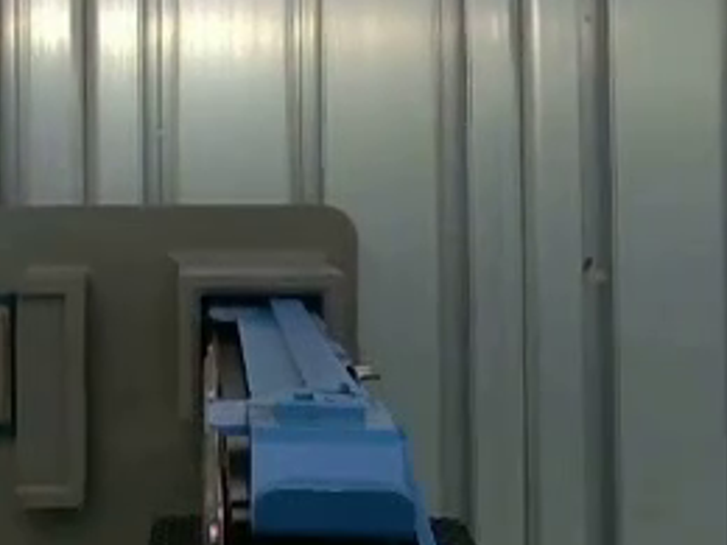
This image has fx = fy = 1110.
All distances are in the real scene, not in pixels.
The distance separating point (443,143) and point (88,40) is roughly 10.1 centimeters.
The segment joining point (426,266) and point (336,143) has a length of 4.1 centimeters.
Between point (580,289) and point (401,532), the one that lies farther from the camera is point (580,289).
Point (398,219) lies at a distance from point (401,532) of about 18.4 centimeters.
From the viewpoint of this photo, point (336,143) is 30.1 centimeters away.
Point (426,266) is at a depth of 30.7 centimeters.
